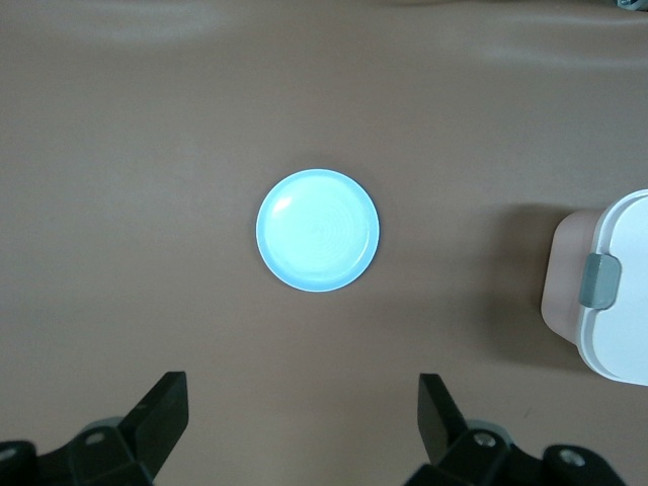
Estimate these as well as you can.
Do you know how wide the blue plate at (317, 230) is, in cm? 18.7 cm
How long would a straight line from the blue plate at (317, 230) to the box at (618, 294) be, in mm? 398 mm
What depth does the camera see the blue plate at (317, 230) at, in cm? 60.7 cm
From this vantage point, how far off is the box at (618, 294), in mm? 463 mm
